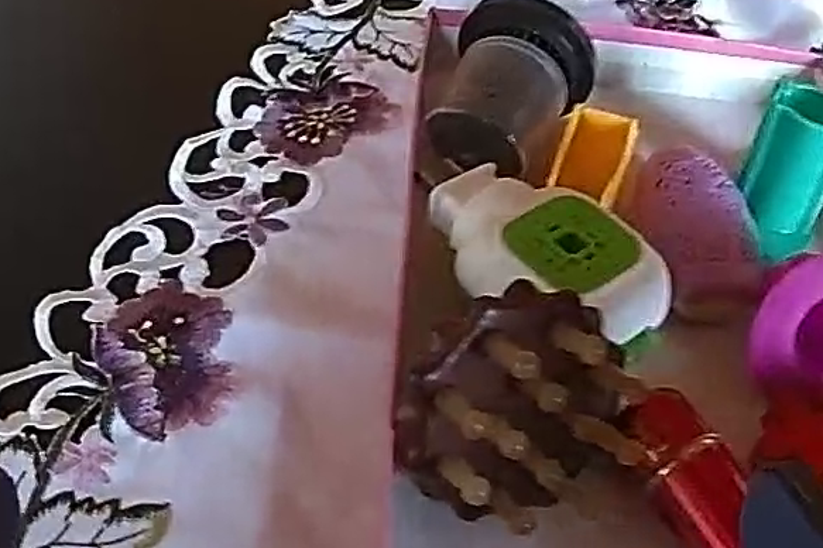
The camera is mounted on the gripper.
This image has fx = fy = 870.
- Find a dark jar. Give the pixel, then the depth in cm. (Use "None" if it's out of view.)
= x=514, y=71, 30.6 cm
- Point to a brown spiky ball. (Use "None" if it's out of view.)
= x=507, y=410
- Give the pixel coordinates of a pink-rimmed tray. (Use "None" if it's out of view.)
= x=387, y=495
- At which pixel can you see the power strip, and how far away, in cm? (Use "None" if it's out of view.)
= None
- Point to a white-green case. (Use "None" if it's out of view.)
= x=563, y=247
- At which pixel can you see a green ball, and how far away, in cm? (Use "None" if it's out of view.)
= None
